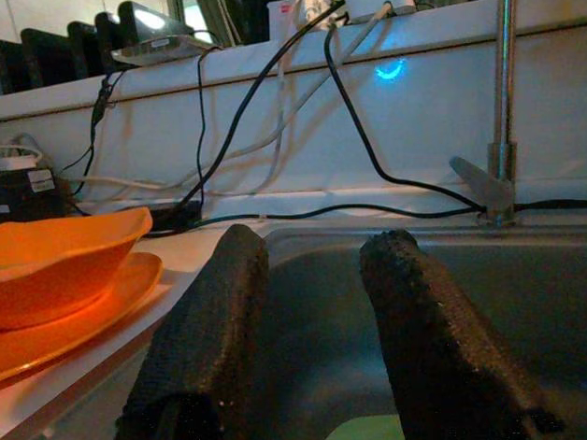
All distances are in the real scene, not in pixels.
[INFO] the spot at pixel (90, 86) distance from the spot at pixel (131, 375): 502 millimeters
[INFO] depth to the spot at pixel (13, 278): 226 millimeters
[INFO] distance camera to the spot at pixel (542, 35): 386 millimeters
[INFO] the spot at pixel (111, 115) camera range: 586 millimeters
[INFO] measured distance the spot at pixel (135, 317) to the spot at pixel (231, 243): 236 millimeters
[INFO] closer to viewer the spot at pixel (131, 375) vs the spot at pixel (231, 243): The spot at pixel (231, 243)
